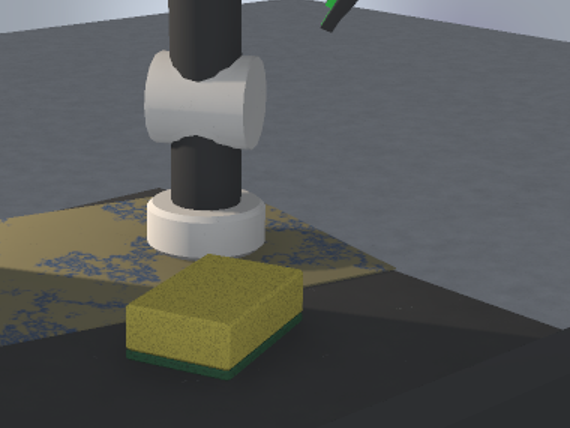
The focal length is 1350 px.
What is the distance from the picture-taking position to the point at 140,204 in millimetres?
1146

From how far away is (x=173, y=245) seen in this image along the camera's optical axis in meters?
1.01

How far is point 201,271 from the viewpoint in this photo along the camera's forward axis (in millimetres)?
885

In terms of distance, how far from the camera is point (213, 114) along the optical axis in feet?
3.23

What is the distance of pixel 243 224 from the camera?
1011 millimetres

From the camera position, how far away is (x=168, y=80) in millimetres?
990

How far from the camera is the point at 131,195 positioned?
3.857 feet

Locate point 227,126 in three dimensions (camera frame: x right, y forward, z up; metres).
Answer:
(-0.042, 0.986, 0.063)

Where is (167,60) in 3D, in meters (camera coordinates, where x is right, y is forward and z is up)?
(-0.087, 1.001, 0.114)

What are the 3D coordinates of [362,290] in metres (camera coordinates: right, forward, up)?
(0.054, 0.965, -0.054)

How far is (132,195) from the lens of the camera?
1.18 metres

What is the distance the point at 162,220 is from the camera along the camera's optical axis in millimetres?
1010
